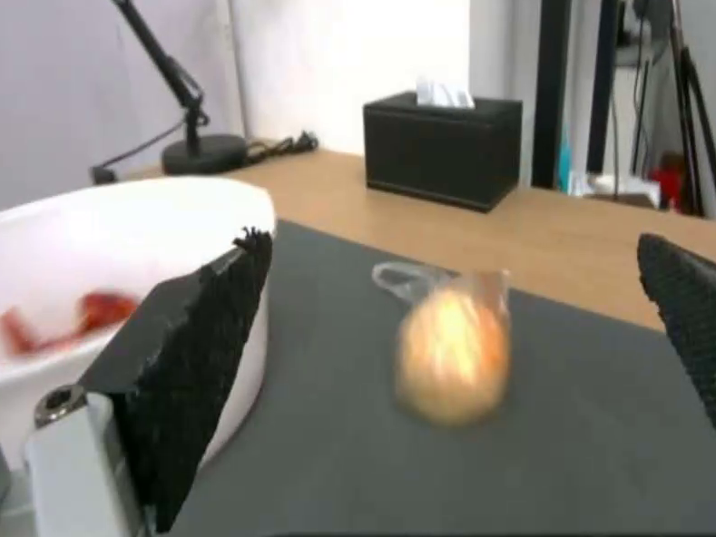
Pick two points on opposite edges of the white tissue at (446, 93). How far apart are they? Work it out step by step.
Actual size: about 7.9 cm
Edge pixels: (417, 91), (470, 95)
Apparent size = sqrt((470 - 417)^2 + (95 - 91)^2) = 53 px
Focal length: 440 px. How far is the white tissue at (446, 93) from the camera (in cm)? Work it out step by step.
Depth = focal length * actual size / apparent size = 440 * 7.9 / 53 = 65.6 cm
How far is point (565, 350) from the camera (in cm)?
35.2
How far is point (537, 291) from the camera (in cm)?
42.2
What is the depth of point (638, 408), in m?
0.300
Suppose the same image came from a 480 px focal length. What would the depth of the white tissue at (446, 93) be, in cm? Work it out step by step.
Depth = focal length * actual size / apparent size = 480 * 7.9 / 53 = 71.5 cm
